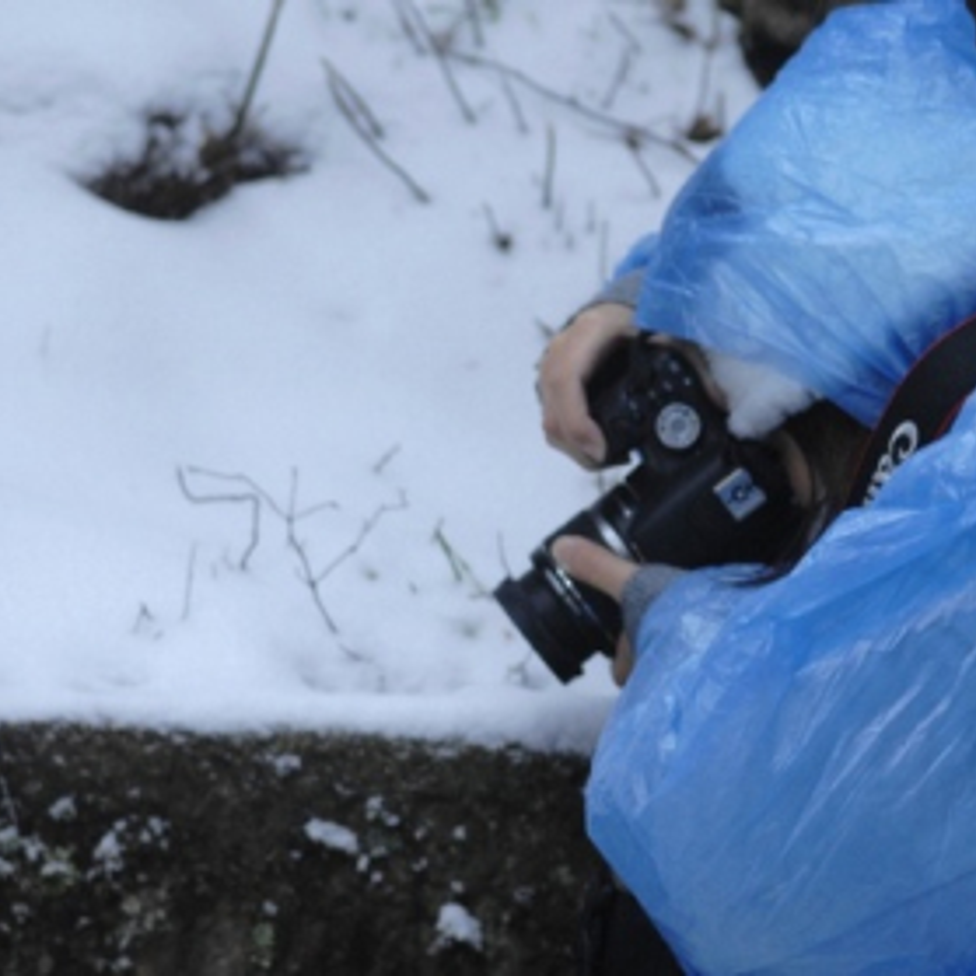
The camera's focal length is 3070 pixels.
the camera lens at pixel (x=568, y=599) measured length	0.15 m
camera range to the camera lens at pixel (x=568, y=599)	2.37 m
